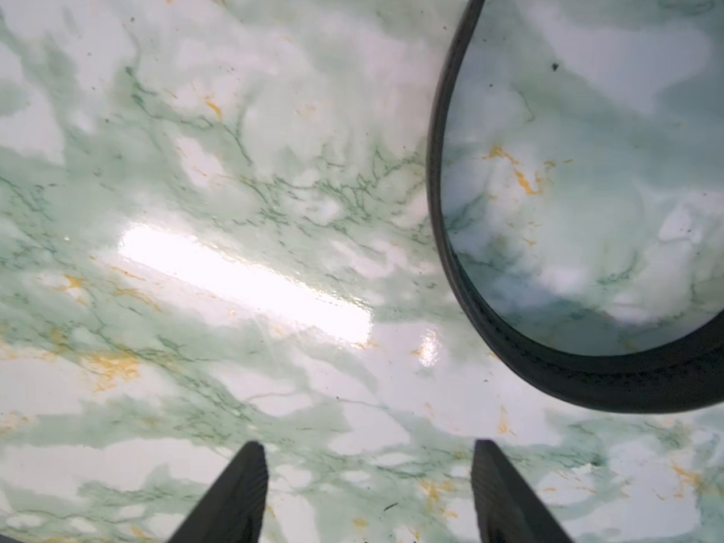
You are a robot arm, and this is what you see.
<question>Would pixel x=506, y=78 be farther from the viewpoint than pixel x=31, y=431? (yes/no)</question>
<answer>No</answer>
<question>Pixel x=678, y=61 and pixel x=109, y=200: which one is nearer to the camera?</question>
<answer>Pixel x=678, y=61</answer>
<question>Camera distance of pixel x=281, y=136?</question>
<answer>157 mm</answer>
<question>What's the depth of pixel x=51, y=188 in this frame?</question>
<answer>174 mm</answer>
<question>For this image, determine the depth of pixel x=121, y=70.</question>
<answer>151 mm</answer>
